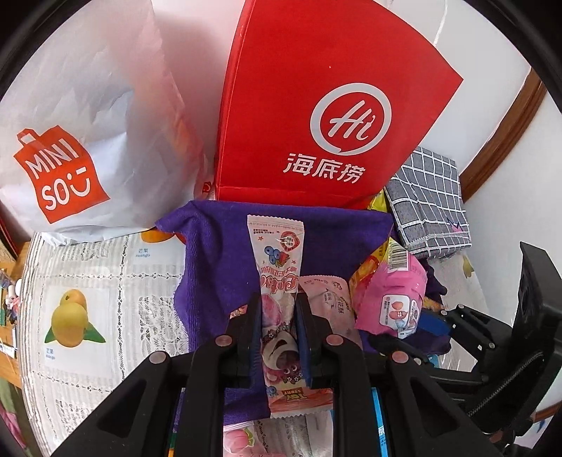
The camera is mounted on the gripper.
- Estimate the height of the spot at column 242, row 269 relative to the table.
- 0.0 cm
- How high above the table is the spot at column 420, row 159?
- 9.6 cm
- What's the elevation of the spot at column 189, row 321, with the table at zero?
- 3.0 cm
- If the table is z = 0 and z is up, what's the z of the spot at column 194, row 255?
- 3.2 cm
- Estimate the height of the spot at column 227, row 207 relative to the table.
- 3.4 cm
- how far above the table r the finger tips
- 8.6 cm
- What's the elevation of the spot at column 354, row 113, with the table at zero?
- 16.0 cm
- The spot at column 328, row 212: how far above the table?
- 3.3 cm
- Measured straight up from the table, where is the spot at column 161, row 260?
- 0.0 cm
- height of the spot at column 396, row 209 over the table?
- 5.2 cm
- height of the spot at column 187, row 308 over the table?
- 2.9 cm
